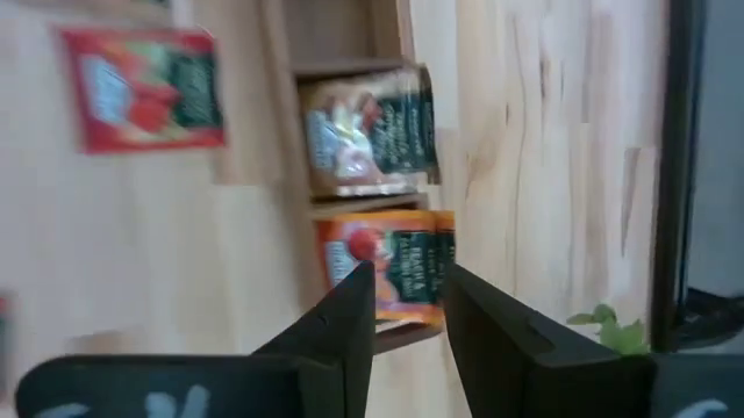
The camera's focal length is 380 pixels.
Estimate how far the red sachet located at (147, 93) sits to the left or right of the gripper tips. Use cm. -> I'd say 13.7 centimetres left.
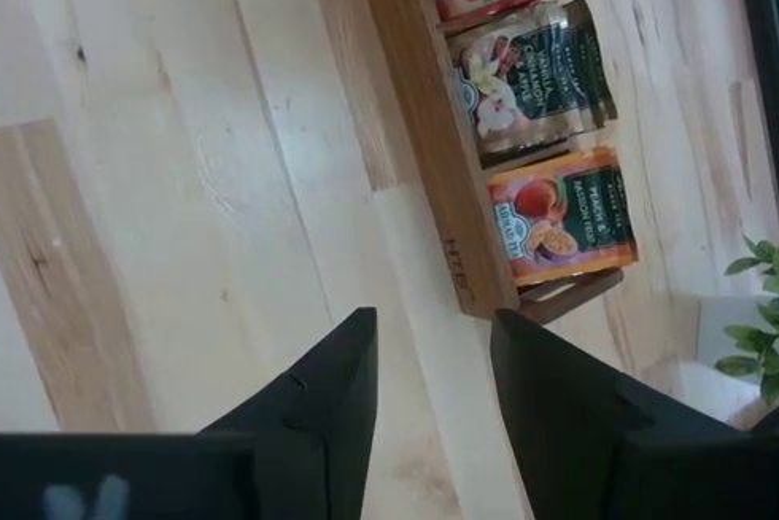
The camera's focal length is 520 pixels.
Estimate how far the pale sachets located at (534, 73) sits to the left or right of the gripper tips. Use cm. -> I'd say 6.4 centimetres right.
